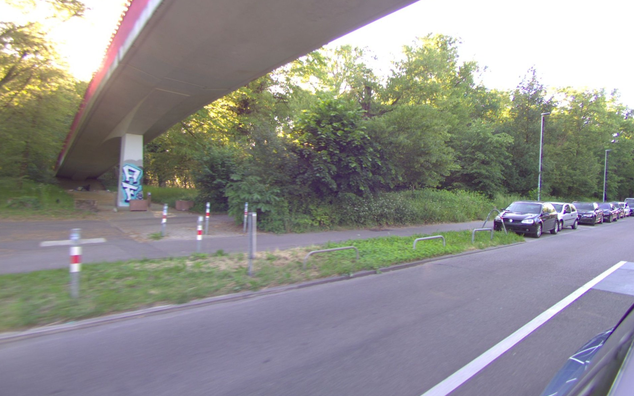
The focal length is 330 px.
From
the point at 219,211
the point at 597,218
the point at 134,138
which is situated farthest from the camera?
the point at 597,218

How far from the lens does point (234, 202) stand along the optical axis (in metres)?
11.7

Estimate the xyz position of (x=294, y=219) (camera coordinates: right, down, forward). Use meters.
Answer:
(-0.78, 0.72, 11.40)

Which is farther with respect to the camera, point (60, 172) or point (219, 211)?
point (60, 172)

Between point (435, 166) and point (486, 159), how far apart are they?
544 inches

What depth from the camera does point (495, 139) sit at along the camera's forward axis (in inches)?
972

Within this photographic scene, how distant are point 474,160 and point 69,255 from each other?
26.5m

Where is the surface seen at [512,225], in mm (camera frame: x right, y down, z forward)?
(8349, 1145, 14301)

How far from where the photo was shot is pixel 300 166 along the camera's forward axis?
40.9ft

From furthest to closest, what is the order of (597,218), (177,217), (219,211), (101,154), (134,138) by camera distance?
(101,154), (597,218), (134,138), (219,211), (177,217)

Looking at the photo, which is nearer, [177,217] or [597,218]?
[177,217]

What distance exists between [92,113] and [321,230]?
13.5 meters

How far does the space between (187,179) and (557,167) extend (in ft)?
132

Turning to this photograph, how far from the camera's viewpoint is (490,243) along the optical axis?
35.3ft

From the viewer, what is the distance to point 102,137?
20404 millimetres

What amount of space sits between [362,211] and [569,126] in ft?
127

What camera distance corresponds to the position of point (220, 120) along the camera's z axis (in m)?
21.4

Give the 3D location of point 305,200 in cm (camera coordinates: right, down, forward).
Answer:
(-43, 8, 1269)

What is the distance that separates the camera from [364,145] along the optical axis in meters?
12.9

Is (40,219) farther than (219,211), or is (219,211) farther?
(219,211)

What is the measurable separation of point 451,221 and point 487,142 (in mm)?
11201

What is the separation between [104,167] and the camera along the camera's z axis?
1293 inches

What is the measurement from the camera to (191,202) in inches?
672
